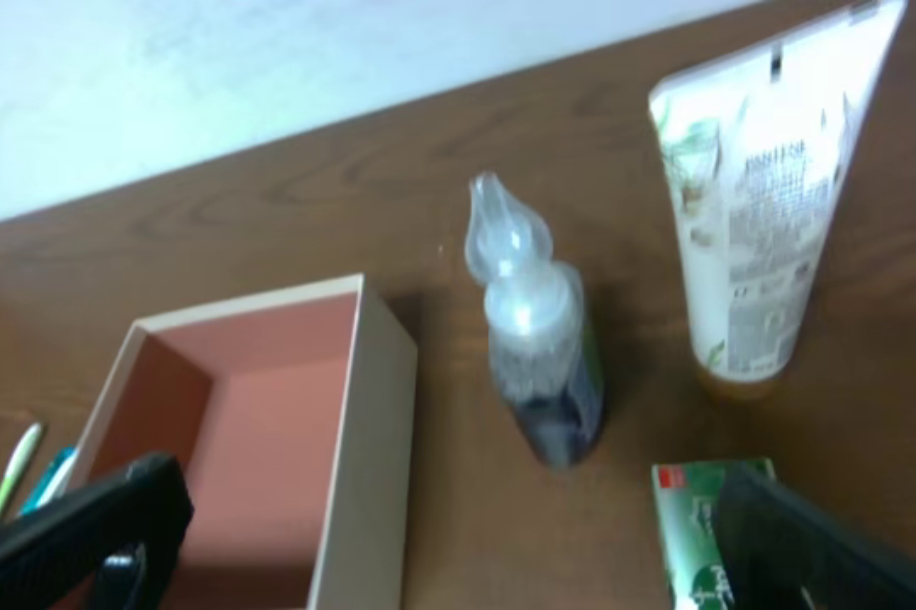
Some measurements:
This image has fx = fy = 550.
The estimated depth of the white bottle at <543, 354> from the camera is 24.7 cm.
Along the tool axis, the small green packet at <687, 483> sits beyond the tool tip by 14.0 cm.
In the left-right direction, the small green packet at <687, 483> is displaced from the claw by 12.1 cm to the right.
